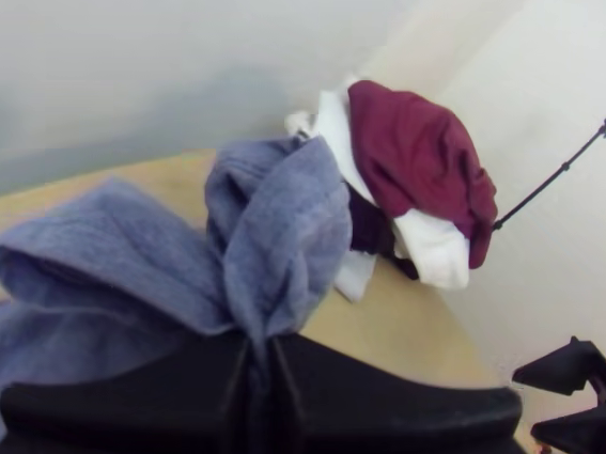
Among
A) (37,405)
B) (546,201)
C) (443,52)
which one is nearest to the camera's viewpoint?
(37,405)

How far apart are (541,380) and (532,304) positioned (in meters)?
1.559

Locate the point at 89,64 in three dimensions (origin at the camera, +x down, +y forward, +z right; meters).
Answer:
(-0.187, 0.335, -0.234)

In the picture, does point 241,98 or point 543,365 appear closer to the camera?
point 543,365

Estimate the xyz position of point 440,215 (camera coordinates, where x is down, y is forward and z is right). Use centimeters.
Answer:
(-1.5, 43.0, 16.9)

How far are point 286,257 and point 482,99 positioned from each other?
5.747 feet

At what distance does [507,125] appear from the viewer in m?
1.467

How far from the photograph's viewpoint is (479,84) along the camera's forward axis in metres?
1.492

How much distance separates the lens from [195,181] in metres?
0.400

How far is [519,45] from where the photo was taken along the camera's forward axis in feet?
4.345

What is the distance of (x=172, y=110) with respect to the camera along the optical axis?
1.679 feet

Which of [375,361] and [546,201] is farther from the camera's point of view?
[546,201]

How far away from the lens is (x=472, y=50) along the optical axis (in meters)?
1.344

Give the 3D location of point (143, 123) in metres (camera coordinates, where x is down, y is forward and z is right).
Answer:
(-0.154, 0.488, -0.229)

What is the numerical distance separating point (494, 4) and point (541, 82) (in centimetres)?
47.1

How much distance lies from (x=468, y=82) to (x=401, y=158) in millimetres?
1455

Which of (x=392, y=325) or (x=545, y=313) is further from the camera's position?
(x=545, y=313)

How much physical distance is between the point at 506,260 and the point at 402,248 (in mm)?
1403

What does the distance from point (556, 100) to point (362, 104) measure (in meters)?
1.459

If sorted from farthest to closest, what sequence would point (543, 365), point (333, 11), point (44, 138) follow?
point (333, 11) → point (44, 138) → point (543, 365)

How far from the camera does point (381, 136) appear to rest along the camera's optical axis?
38.2 cm

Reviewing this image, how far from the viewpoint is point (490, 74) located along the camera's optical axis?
4.746ft

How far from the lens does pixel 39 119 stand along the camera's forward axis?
1.095ft
